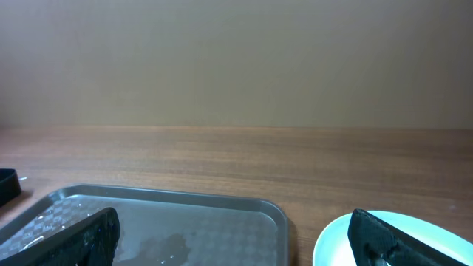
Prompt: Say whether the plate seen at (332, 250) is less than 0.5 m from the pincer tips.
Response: yep

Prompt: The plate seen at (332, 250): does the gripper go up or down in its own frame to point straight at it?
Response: down

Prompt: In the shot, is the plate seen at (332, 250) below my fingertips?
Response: yep

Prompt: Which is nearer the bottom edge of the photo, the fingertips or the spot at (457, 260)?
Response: the spot at (457, 260)

